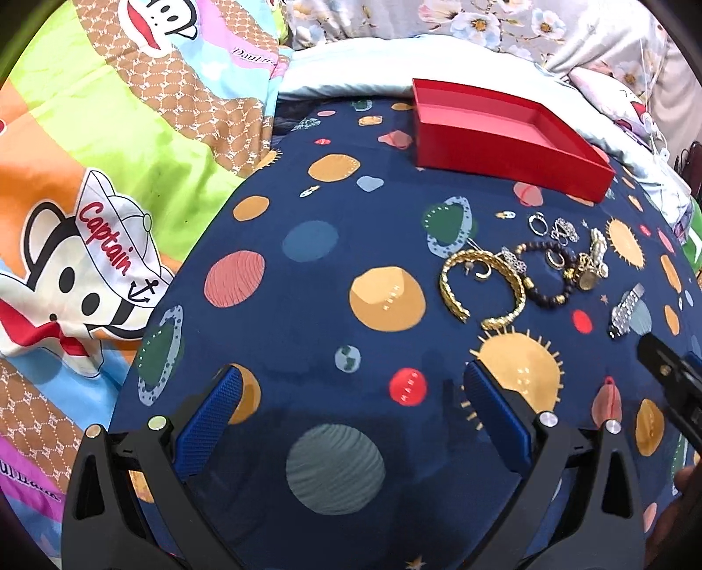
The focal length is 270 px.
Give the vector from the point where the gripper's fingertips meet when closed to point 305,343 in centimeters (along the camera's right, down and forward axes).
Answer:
(-2.6, -0.2, 1.8)

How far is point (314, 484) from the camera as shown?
0.340ft

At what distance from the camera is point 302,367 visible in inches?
5.52

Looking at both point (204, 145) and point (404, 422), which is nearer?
point (404, 422)

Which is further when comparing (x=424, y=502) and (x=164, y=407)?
(x=164, y=407)

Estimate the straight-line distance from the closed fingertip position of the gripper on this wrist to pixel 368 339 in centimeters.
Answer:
2.1

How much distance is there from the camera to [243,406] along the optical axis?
12.8cm

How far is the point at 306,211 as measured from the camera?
0.709 feet

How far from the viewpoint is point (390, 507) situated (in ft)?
0.310

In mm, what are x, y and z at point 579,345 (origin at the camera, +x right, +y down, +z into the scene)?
(155, 41, 130)

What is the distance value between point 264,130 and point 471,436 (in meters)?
0.450

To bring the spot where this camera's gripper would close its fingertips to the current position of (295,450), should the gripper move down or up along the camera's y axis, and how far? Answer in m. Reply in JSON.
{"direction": "down", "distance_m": 0.048}

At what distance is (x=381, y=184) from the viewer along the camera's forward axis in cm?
23.2

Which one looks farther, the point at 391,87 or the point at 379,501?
the point at 391,87

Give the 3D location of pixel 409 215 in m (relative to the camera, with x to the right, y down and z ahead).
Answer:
(0.046, -0.055, 0.205)

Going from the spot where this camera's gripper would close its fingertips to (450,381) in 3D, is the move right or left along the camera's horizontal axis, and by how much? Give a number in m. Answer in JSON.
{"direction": "right", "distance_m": 0.053}

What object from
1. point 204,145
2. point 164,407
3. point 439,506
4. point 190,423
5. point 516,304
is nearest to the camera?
point 190,423

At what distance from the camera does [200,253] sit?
0.650 ft

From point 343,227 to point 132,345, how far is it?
22.1 centimetres

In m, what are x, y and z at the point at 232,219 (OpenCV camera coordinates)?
(-0.105, -0.058, 0.219)

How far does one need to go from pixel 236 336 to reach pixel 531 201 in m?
0.279

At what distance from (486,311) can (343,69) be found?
0.547 m

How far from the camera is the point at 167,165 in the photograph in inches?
9.23

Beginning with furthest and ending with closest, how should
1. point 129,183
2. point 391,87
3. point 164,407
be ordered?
point 391,87 > point 129,183 > point 164,407

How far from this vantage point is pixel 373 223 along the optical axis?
202mm

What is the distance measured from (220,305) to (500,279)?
192 millimetres

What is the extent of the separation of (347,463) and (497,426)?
0.237ft
